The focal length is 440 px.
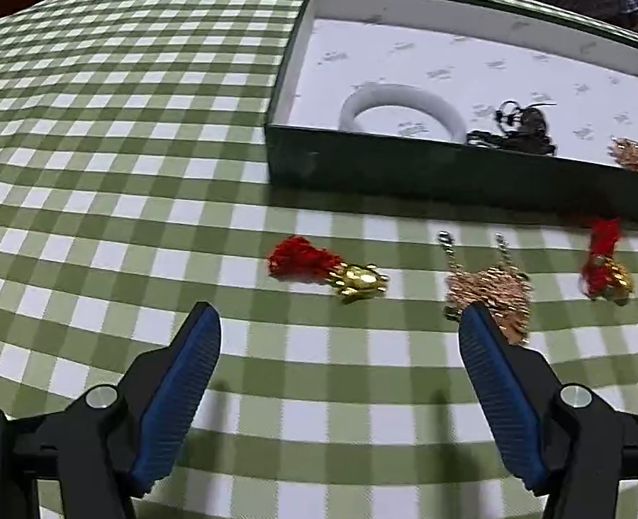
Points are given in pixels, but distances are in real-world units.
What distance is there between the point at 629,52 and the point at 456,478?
39.7cm

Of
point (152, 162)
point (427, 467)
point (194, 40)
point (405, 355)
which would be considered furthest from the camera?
point (194, 40)

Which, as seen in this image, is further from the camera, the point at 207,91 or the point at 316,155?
the point at 207,91

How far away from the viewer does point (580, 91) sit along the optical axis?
0.913ft

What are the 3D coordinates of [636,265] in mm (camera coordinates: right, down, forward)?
(161, 9, 180)

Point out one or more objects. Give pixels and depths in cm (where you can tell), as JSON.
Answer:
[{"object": "rose-gold chain", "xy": [491, 288]}, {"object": "red-tasselled gold charm", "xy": [356, 277], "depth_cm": 16.7}]

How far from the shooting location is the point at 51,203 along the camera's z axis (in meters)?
0.188

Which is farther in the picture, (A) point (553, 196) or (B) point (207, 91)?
(B) point (207, 91)

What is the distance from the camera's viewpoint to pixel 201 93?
0.811 feet

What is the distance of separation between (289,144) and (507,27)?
258 millimetres

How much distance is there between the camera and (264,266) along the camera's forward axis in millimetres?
174

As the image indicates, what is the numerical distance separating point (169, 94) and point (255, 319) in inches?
6.46

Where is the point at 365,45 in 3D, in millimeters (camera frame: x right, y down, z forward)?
(33, -156, 291)

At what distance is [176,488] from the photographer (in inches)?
4.75

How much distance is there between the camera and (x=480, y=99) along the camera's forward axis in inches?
10.07

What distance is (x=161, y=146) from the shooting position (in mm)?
216

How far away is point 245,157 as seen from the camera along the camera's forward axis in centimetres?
21.2
